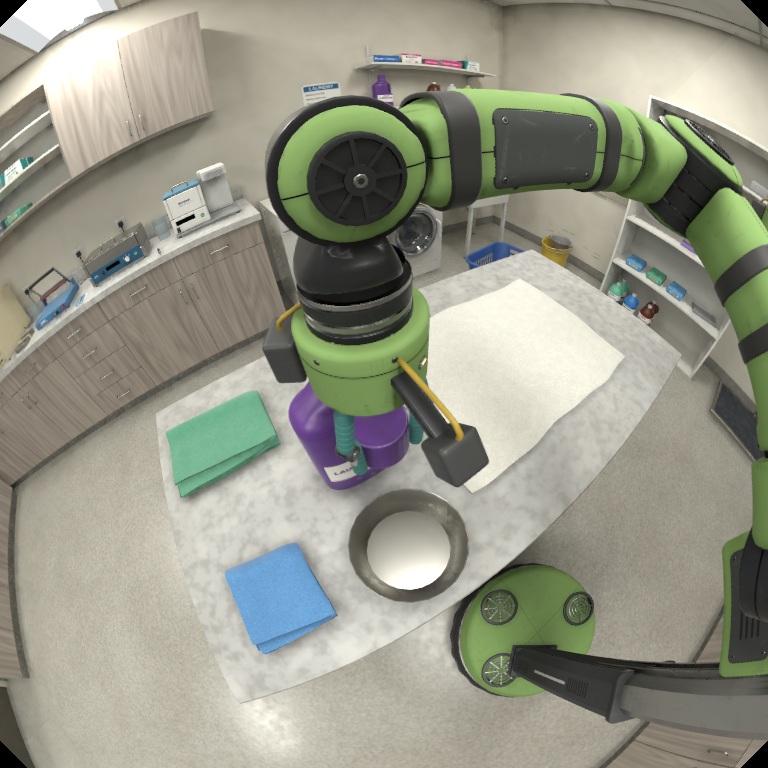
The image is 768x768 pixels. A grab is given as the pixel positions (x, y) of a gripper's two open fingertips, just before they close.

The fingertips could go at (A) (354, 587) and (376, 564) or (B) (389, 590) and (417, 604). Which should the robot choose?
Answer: A

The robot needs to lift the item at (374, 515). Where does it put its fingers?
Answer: [[422, 578], [425, 611]]

